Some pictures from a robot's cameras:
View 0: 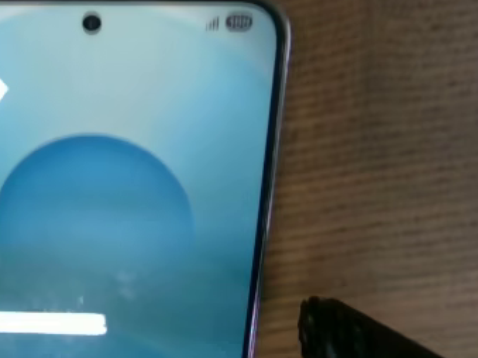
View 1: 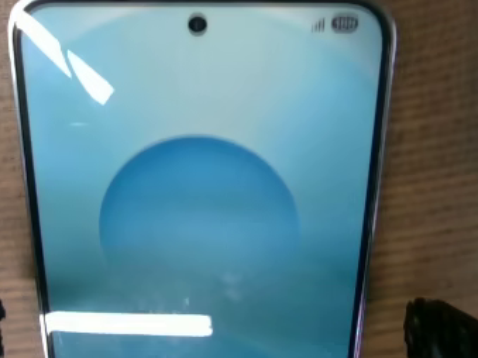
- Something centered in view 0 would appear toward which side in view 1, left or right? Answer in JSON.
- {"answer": "right"}
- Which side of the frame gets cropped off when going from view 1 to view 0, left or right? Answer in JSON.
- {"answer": "left"}
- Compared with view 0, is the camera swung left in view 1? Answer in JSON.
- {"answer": "yes"}
